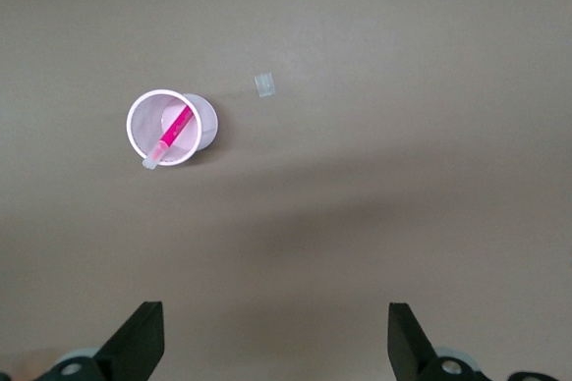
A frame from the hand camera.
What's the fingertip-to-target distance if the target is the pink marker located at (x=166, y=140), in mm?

341

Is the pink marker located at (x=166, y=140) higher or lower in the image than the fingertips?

higher

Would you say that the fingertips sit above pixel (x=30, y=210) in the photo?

no

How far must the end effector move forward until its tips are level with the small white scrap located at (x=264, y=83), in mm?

374

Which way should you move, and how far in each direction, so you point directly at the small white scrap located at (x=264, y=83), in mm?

left: 41, up: 145

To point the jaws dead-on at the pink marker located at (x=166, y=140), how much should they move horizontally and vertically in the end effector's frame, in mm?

left: 152, up: 68

